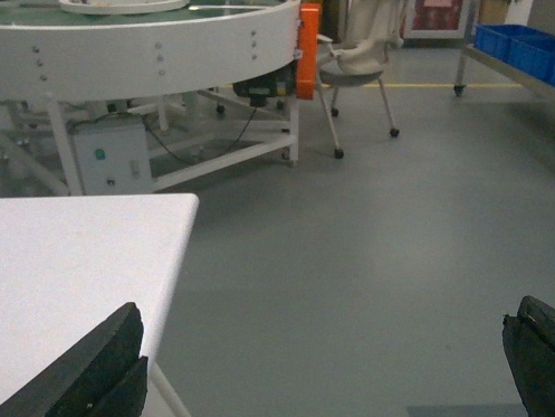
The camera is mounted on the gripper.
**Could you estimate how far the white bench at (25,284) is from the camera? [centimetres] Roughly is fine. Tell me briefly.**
The range from the camera to the white bench at (25,284) is 51 centimetres.

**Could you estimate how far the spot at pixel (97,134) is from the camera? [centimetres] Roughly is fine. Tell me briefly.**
The range from the camera to the spot at pixel (97,134) is 166 centimetres.

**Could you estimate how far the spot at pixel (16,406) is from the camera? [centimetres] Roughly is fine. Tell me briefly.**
The range from the camera to the spot at pixel (16,406) is 7 centimetres.

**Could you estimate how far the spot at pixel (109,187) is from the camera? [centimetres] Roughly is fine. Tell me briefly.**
The range from the camera to the spot at pixel (109,187) is 177 centimetres.

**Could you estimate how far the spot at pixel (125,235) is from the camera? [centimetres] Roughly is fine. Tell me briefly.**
The range from the camera to the spot at pixel (125,235) is 58 centimetres.

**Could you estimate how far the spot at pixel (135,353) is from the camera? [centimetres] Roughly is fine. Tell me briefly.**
The range from the camera to the spot at pixel (135,353) is 10 centimetres.

